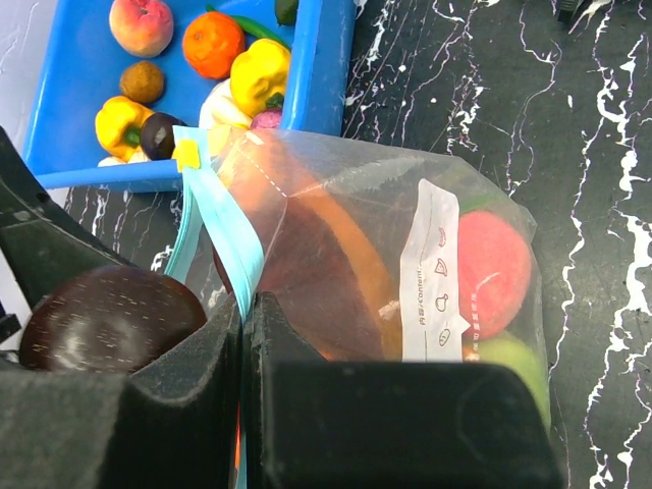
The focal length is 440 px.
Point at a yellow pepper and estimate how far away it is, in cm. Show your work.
Position in the image: (260, 66)
Edge pixels: (252, 117), (265, 39)
Size in pixels = √((265 - 252)² + (117 - 39)²) = 79 px
Physical size ≈ 7.5 cm
Distance from the camera = focal length · physical size / size in pixels = 440 · 7.5 / 79 = 41.8 cm
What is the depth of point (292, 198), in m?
0.16
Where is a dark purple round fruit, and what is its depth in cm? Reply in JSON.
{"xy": [122, 313], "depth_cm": 13.9}
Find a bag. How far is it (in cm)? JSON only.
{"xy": [365, 228], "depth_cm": 17.9}
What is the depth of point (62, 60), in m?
0.55
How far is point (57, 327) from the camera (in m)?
0.14
